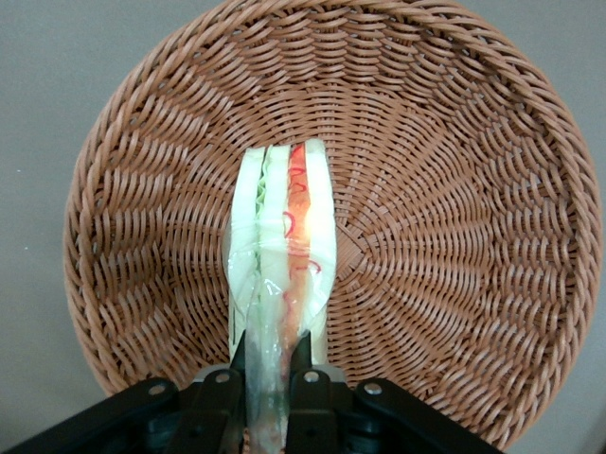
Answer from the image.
What's the distance from my viewpoint to the basket at column 454, row 190?
Maybe 23.8 centimeters.
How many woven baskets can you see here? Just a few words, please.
One basket
Estimate the camera's range to the sandwich at column 284, row 245.
Maybe 15.3 centimeters.
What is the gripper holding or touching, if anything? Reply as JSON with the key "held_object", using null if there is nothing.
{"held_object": "sandwich in clear plastic wrapping"}
Report the depth value at the spot at pixel column 298, row 172.
I'd estimate 17.3 centimeters.
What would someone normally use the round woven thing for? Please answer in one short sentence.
It is normally used for holding or carrying things such as food.
